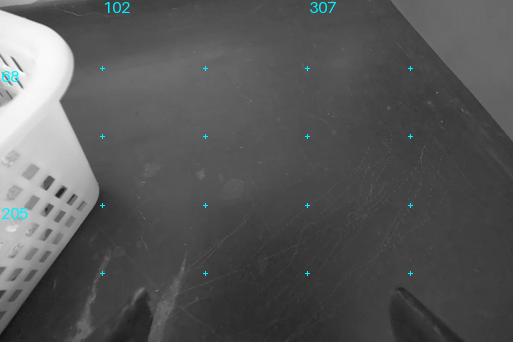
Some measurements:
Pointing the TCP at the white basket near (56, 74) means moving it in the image up.
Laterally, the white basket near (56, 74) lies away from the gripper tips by 8.6 cm left.
